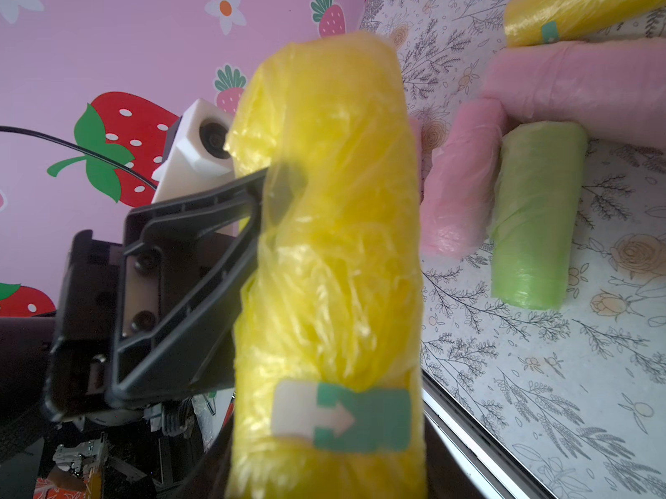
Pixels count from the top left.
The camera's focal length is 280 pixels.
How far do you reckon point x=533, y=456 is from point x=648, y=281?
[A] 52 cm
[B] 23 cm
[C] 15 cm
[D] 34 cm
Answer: C
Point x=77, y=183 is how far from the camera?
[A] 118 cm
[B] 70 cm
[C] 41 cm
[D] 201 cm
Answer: C
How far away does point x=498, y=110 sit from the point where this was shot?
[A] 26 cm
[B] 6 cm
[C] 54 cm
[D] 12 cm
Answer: A
